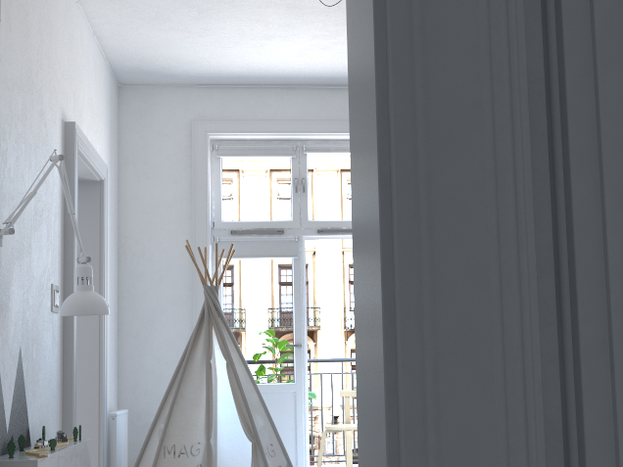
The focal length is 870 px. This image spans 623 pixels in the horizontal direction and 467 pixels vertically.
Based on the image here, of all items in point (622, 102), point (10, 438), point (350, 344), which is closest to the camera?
point (622, 102)

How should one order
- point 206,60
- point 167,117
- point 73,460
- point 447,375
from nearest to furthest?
point 447,375 → point 73,460 → point 206,60 → point 167,117

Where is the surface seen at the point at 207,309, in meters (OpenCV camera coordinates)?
(-0.63, 0.46, 5.23)

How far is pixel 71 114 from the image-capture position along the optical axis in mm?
4541

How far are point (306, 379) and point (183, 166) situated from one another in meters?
1.71

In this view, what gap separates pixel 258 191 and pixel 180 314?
1.04 metres

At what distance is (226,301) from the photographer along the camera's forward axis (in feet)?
20.0

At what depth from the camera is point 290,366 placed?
238 inches

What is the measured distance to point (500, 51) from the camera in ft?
2.25

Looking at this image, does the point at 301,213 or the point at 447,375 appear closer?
the point at 447,375

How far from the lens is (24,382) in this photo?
138 inches

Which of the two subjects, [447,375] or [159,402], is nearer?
[447,375]

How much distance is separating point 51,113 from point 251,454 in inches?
99.3

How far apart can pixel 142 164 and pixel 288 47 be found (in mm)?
1355

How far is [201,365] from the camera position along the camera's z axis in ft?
16.8

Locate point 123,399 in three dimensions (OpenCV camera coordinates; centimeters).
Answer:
(-126, 112, 580)

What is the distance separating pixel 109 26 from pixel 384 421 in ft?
15.9

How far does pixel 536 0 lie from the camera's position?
0.75m

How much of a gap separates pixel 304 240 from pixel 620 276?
556 centimetres

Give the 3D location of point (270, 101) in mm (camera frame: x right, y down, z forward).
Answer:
(-285, -929, 6194)

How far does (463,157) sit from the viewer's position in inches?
26.4

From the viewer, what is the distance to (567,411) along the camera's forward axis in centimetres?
68

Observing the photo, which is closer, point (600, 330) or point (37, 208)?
point (600, 330)
